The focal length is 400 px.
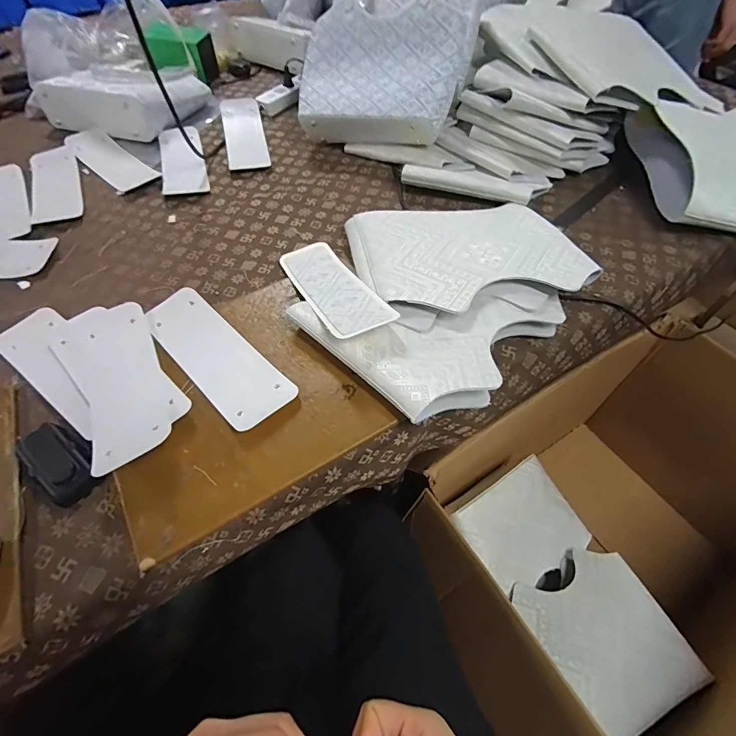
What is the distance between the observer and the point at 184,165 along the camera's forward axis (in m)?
0.839

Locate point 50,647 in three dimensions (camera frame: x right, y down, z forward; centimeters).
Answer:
(-29.5, 25.9, 37.3)

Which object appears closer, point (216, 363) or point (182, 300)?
point (216, 363)

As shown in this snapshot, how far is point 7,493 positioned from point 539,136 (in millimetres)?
975

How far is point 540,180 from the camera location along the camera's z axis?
76.4 cm

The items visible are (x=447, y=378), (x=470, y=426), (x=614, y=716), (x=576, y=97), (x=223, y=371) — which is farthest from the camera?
(x=576, y=97)

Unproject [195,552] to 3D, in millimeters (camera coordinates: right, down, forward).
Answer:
(-177, 189, 411)

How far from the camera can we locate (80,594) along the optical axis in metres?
0.383

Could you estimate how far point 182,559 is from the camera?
1.336ft

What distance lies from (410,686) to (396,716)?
0.272 m

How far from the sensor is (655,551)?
1088mm

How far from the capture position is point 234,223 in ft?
2.379

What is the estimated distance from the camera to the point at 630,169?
31.05 inches

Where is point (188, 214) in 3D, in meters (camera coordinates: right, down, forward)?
(-0.334, -0.286, 0.747)

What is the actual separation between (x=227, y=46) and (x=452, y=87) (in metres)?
0.749

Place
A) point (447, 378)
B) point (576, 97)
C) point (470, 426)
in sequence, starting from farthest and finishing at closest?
point (576, 97)
point (470, 426)
point (447, 378)

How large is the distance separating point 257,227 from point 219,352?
29.5 centimetres

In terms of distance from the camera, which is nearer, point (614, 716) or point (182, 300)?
point (182, 300)

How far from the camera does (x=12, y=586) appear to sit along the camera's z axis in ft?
1.253

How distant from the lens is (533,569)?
0.860 m

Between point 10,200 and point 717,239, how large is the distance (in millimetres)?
1247

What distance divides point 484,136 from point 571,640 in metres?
0.984
